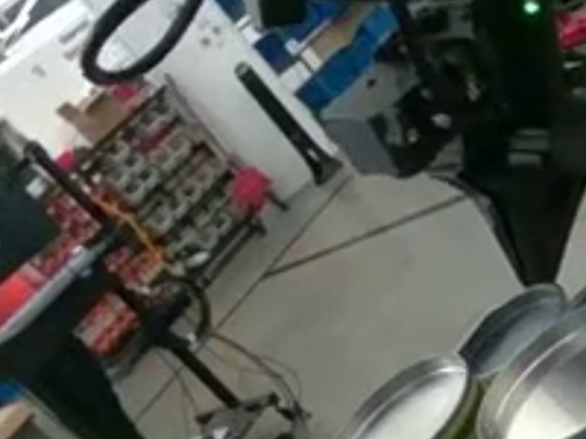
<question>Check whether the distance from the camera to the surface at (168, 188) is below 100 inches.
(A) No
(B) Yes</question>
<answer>(A) No</answer>
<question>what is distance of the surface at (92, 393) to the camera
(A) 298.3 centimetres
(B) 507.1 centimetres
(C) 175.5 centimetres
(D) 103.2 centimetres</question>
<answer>(A) 298.3 centimetres</answer>
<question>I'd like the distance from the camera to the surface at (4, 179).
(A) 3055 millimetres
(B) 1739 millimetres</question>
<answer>(A) 3055 millimetres</answer>
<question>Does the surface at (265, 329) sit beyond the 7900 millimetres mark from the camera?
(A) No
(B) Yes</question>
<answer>(A) No</answer>
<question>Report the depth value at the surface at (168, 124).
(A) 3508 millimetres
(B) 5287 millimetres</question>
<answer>(B) 5287 millimetres</answer>
